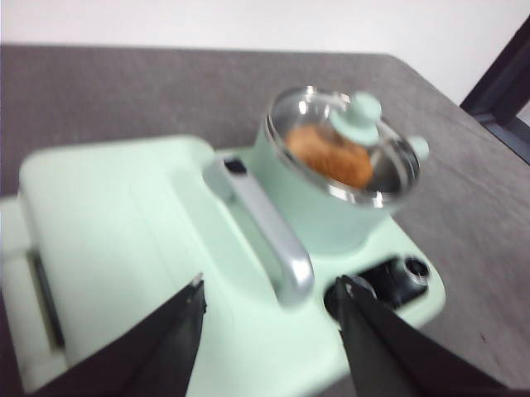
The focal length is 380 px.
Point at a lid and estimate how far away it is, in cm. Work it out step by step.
Location: (332, 136)
Edge pixels: (278, 96), (413, 186)
Apparent span = sqrt((413 - 278)^2 + (186 - 96)^2) = 162 px
Real span: about 15.1 cm
Depth = focal length * real span / apparent span = 380 * 15.1 / 162 = 35.4 cm
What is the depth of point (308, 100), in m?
0.386
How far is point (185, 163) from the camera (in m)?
0.347
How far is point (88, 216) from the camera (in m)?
0.275
